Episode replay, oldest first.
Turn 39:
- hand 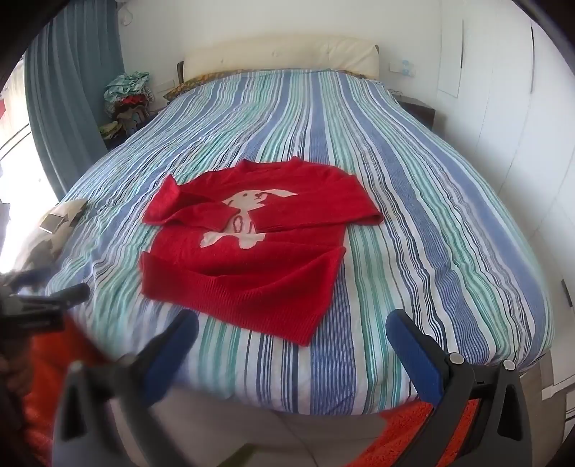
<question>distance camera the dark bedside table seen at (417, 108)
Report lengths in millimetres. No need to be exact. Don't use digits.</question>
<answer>one thousand three hundred fifteen millimetres</answer>
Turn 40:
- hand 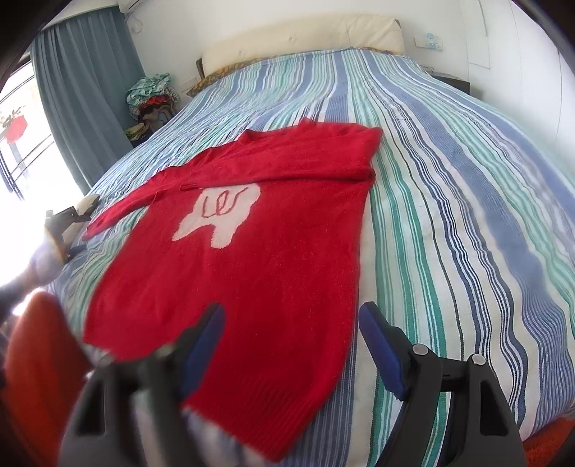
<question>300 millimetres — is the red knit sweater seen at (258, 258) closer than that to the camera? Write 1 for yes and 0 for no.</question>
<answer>1</answer>
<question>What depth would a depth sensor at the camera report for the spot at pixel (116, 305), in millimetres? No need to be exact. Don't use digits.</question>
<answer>one hundred ninety-nine millimetres</answer>
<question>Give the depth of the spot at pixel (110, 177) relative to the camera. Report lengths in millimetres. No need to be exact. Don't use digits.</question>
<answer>seven hundred sixty-five millimetres</answer>
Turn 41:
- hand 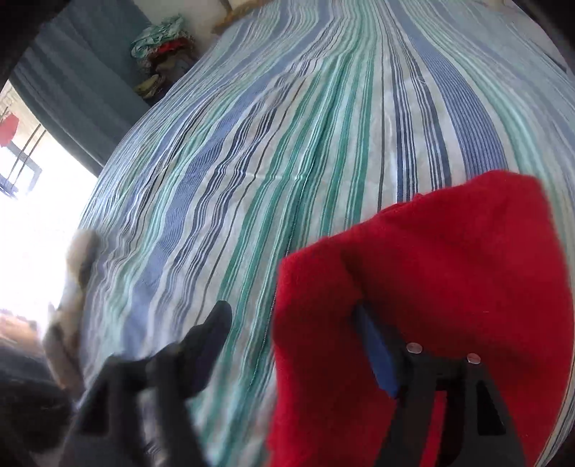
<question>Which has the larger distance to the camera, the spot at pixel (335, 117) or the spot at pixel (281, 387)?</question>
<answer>the spot at pixel (335, 117)</answer>
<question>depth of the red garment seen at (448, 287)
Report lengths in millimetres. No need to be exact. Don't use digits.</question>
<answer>ninety-three millimetres</answer>
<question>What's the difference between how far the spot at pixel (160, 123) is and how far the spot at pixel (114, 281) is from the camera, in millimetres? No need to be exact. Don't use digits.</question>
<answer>two hundred twenty-seven millimetres</answer>
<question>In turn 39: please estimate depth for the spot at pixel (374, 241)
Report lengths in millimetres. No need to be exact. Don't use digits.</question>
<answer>three hundred seventy millimetres</answer>
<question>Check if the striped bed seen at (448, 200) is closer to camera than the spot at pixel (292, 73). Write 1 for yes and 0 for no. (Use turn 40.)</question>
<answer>1</answer>
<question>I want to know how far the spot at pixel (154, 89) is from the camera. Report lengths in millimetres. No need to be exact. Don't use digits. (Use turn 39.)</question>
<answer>one thousand five hundred seventy-six millimetres</answer>
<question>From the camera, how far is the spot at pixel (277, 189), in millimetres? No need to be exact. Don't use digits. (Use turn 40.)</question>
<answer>two hundred seventy millimetres</answer>
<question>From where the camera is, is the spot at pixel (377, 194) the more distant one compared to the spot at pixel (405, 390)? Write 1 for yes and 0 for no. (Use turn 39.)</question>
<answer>1</answer>
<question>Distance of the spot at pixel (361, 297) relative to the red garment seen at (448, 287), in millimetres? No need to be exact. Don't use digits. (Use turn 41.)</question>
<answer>forty-nine millimetres</answer>
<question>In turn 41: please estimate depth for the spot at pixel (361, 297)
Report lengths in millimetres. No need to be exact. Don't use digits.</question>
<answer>one hundred eight millimetres</answer>
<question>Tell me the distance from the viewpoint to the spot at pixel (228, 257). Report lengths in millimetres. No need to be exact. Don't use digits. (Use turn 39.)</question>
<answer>three hundred forty millimetres</answer>
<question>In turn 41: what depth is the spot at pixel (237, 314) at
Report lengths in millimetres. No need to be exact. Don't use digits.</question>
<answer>one hundred forty-seven millimetres</answer>
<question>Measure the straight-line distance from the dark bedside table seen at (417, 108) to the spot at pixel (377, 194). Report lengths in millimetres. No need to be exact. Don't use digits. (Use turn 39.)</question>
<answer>one thousand five hundred sixty-two millimetres</answer>
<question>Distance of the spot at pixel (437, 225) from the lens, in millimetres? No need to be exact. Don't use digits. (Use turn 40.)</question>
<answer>one hundred eighty-three millimetres</answer>
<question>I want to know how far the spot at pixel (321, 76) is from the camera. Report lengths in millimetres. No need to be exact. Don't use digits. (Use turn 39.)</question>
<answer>one thousand two hundred fifty-six millimetres</answer>
